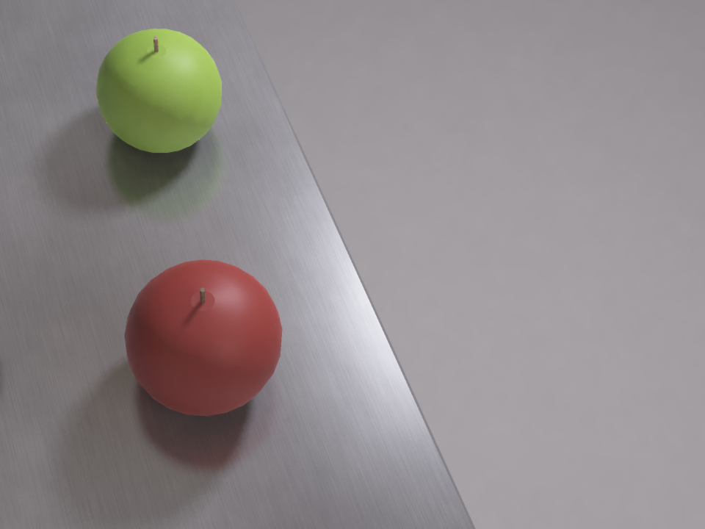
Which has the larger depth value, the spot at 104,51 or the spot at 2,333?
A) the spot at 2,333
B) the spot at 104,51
B
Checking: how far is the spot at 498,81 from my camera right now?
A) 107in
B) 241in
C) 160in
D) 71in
D
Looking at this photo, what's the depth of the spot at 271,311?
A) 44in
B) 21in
B
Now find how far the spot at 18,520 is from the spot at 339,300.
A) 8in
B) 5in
A
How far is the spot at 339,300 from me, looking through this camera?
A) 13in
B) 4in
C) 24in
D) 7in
C
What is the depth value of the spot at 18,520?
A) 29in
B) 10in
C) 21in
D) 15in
C
